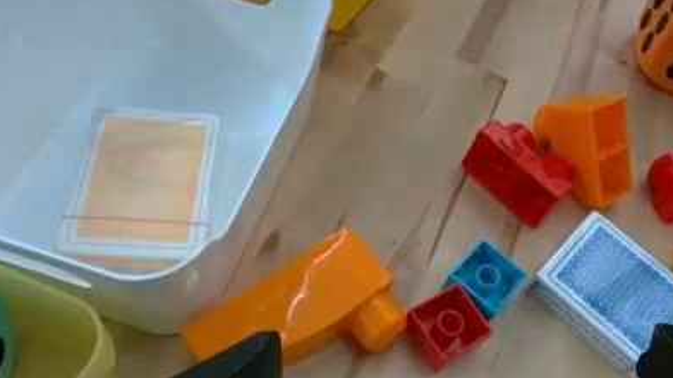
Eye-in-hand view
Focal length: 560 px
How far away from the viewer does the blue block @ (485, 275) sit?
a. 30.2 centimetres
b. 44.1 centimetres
a. 30.2 centimetres
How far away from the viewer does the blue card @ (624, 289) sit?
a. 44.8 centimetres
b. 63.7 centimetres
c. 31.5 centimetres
c. 31.5 centimetres
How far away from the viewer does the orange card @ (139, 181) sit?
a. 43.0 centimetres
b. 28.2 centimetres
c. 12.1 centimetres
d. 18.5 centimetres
b. 28.2 centimetres
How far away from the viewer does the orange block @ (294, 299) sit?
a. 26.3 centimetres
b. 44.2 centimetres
a. 26.3 centimetres
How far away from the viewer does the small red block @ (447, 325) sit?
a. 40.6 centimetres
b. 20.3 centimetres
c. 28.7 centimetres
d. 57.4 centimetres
c. 28.7 centimetres
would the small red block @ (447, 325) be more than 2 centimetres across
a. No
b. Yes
b. Yes
